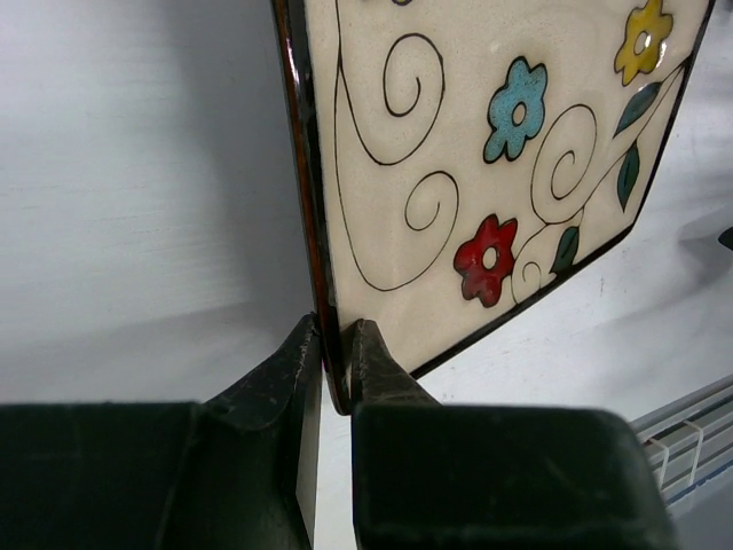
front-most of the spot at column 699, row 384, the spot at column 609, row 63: the spot at column 609, row 63
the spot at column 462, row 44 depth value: 128 mm
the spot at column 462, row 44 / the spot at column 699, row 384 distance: 370 mm
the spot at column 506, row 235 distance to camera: 178 mm
